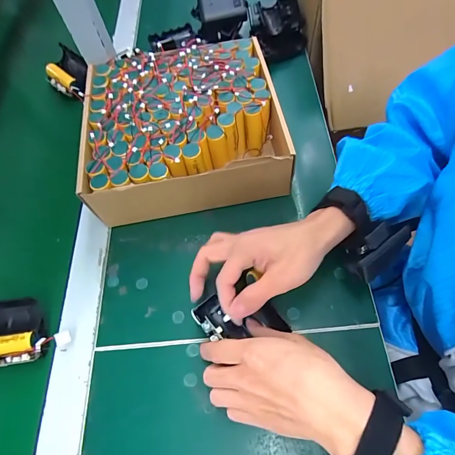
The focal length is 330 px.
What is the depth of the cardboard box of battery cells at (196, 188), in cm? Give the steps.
Edges: (75, 188), (285, 119)
True span ≈ 29.1 cm
Apparent span = sqrt((285 - 75)^2 + (188 - 119)^2) = 221 px
Distance = focal length * true span / apparent span = 330 * 29.1 / 221 = 43.5 cm
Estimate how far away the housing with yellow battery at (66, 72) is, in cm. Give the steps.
Edges: (46, 64), (85, 88)
True span ≈ 7.4 cm
Apparent span = sqrt((85 - 46)^2 + (88 - 64)^2) = 46 px
Distance = focal length * true span / apparent span = 330 * 7.4 / 46 = 53.1 cm
